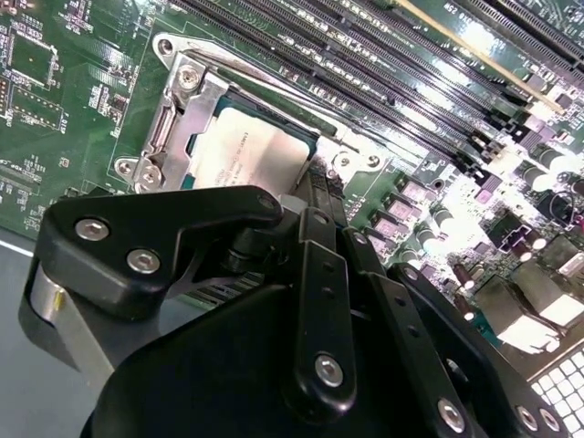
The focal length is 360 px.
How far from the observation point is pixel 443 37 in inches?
5.13

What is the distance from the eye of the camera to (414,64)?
134 millimetres

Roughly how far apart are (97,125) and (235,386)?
0.442 feet

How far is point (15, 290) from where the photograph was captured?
0.161 metres

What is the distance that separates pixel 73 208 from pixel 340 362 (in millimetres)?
61

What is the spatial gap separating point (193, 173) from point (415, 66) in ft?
0.321

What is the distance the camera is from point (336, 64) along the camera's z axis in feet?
0.443

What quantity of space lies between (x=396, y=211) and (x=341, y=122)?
0.046 metres

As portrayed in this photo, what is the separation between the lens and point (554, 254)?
6.67 inches

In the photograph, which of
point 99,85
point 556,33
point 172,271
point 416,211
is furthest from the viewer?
point 416,211

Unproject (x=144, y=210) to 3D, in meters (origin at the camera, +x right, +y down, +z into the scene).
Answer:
(-0.034, -0.002, 0.083)

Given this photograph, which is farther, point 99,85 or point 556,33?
point 99,85

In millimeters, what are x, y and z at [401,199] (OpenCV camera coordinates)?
(49, -8, 160)

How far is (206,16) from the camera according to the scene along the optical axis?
12.9 cm

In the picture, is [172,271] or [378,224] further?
[378,224]

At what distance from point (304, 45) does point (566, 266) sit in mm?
151

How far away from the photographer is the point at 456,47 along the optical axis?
13.2 centimetres

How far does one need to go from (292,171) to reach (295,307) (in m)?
0.085

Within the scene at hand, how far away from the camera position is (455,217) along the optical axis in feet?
0.555

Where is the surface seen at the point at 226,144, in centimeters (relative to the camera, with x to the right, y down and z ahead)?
(-2.6, -2.9, 14.7)

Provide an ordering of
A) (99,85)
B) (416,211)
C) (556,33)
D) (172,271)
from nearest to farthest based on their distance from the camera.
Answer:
1. (172,271)
2. (556,33)
3. (99,85)
4. (416,211)

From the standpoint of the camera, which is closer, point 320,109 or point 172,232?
point 172,232

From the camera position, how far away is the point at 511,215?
0.542 ft
